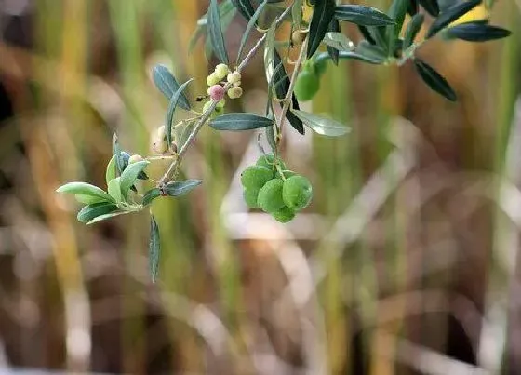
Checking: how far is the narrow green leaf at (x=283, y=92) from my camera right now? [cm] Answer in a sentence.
In camera coordinates, the narrow green leaf at (x=283, y=92) has a depth of 50.8 centimetres.

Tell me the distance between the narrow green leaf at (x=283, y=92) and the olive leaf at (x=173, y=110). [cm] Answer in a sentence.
Measured point to point, the narrow green leaf at (x=283, y=92) and the olive leaf at (x=173, y=110) are 6.3 centimetres apart.

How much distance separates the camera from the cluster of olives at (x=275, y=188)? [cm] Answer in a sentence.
The distance between the lens and the cluster of olives at (x=275, y=188) is 45.0 centimetres.

